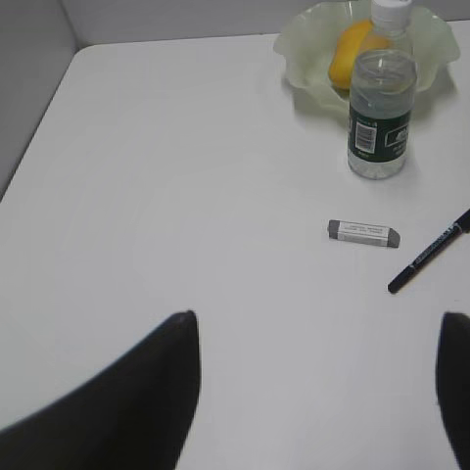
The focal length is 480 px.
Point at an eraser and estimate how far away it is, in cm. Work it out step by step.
Location: (367, 234)
Endpoints: (328, 228), (399, 238)
Apparent size = √((399 - 328)² + (238 - 228)²) = 72 px
Real size ≈ 6.4 cm
Depth = focal length · real size / apparent size = 480 · 6.4 / 72 = 42.7 cm
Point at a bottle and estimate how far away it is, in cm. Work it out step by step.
Location: (382, 90)
Endpoints: (350, 84), (414, 92)
Apparent size = √((414 - 350)² + (92 - 84)²) = 64 px
Real size ≈ 5.6 cm
Depth = focal length · real size / apparent size = 480 · 5.6 / 64 = 42.0 cm
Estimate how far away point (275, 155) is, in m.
0.521
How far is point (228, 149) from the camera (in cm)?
53.1
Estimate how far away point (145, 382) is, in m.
0.087
